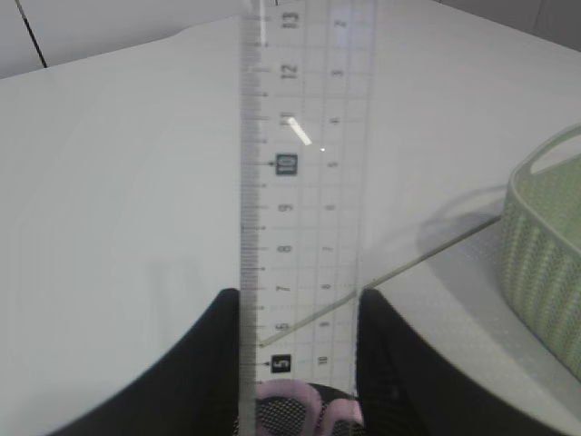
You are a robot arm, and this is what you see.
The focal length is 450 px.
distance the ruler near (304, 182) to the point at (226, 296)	35mm
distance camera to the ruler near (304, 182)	109mm
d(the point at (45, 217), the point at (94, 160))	88mm
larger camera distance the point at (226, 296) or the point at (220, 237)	the point at (220, 237)
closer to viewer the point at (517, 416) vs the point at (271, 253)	the point at (517, 416)
